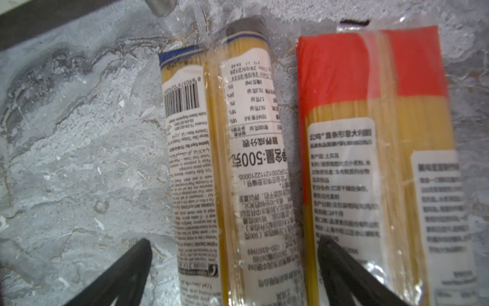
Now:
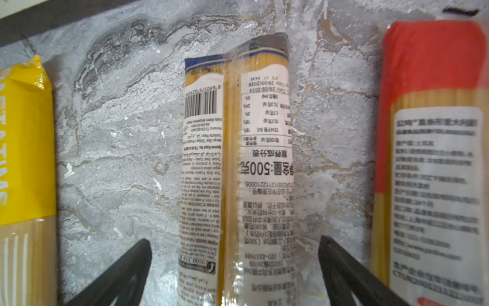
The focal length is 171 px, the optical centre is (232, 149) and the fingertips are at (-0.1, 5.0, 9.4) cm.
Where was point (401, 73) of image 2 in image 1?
[309, 87]
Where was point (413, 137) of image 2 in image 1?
[322, 150]
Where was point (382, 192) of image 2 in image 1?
[306, 204]
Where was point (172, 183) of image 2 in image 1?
[114, 221]
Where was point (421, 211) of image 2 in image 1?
[334, 221]
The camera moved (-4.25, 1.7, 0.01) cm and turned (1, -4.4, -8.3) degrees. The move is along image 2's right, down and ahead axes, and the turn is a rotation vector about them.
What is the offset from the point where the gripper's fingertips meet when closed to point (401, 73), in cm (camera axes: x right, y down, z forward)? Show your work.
In image 1: (309, 87)
Lens distortion: small
Corrected for the turn = (309, 87) rotated by (-1, 4.4, 8.3) degrees = (333, 101)
Parallax in x = 333 - 401 = -68 px
Pixels from centre = 333 - 232 = 101 px
Depth = (focal length * move right - pixels from centre * move ahead) / parallax = (171 * (-4.25) - 101 * 0.01) / (-68) = (-726.75 - 1.01) / (-68) = -727.76 / (-68) = 10.7 cm
Right of the camera: about 10.6 cm
Down from the camera: about -4.5 cm
Offset = (right, down, depth) - fingertips = (10.6, -4.5, 10.7) - (-0.1, 5.0, 9.4) = (10.7, -9.5, 1.3) cm
Is that point where the fingertips would close? no
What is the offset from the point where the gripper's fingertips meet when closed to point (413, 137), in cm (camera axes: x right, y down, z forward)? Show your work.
In image 1: (322, 150)
Lens distortion: small
Corrected for the turn = (322, 150) rotated by (-1, 4.4, 8.3) degrees = (338, 168)
Parallax in x = 338 - 413 = -75 px
Pixels from centre = 338 - 232 = 106 px
Depth = (focal length * move right - pixels from centre * move ahead) / parallax = (171 * (-4.25) - 106 * 0.01) / (-75) = (-726.75 - 1.06) / (-75) = -727.81 / (-75) = 9.7 cm
Right of the camera = (x - centre x) * depth / focal length = (413 - 232) * 9.7 / 171 = 10.3 cm
Down from the camera = (y - centre y) * depth / focal length = (137 - 149) * 9.7 / 171 = -0.7 cm
Offset = (right, down, depth) - fingertips = (10.3, -0.7, 9.7) - (-0.1, 5.0, 9.4) = (10.4, -5.7, 0.3) cm
Is that point where the fingertips would close? no
